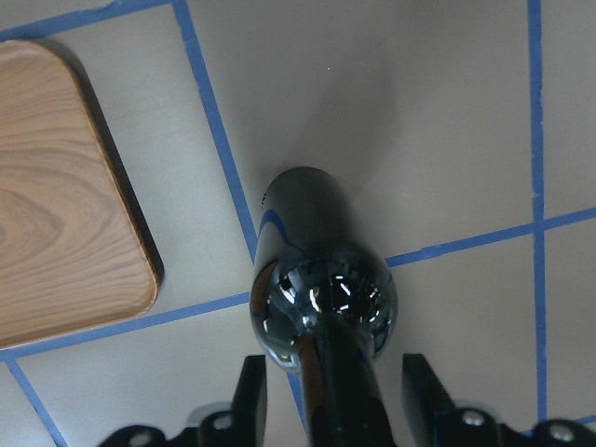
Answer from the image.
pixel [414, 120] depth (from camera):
12.9in
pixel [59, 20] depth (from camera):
11.2in
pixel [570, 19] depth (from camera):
12.1in
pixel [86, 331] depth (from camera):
14.9in
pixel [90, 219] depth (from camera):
13.3in
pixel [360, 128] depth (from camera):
12.9in
